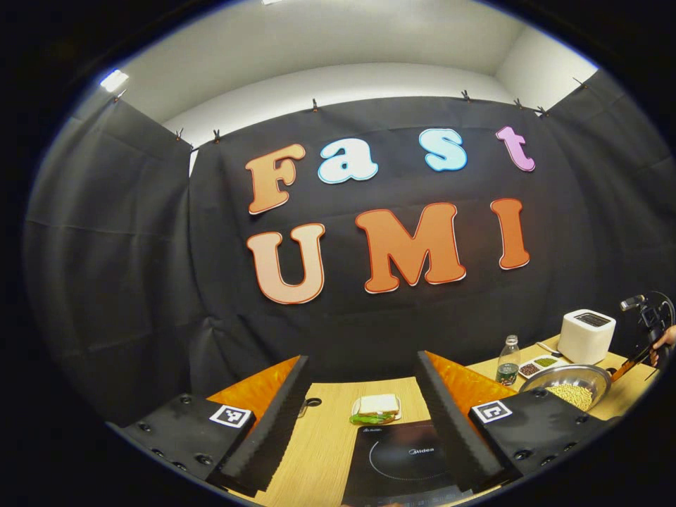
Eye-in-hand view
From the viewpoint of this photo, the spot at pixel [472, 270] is 66.6 cm away.
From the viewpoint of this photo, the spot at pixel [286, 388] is 9.2 cm away.
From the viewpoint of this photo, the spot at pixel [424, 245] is 69.4 cm away.
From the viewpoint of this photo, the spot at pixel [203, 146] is 92.1 cm away.
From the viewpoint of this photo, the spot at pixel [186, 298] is 72.5 cm away.
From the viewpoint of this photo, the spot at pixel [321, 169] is 77.4 cm away.
